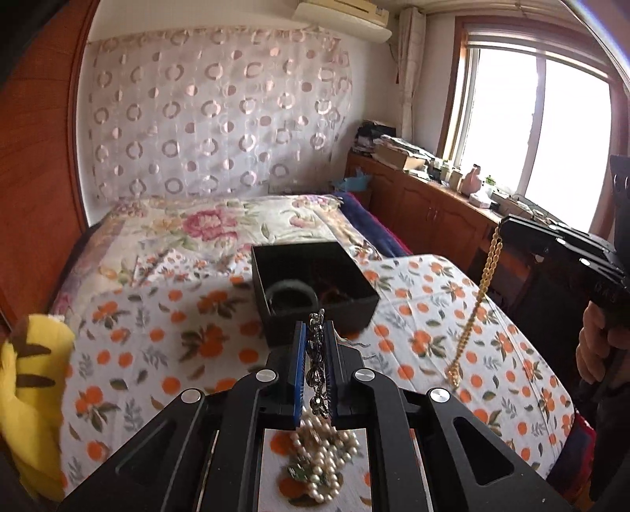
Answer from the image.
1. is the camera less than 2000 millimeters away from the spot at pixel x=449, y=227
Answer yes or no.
yes
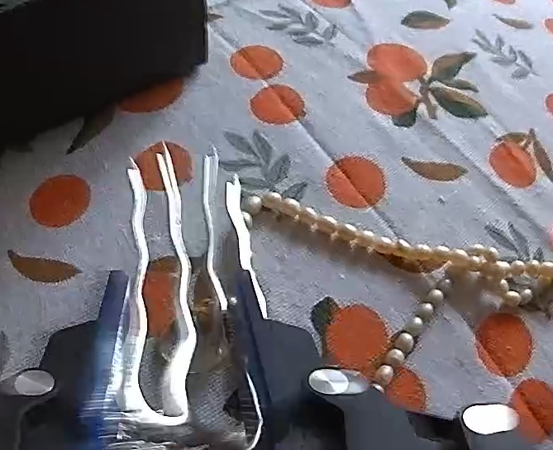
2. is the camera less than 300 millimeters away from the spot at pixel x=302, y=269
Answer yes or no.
yes
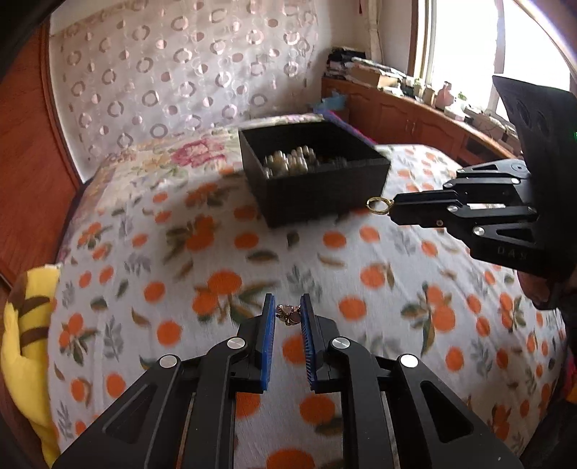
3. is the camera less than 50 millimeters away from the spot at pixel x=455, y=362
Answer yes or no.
no
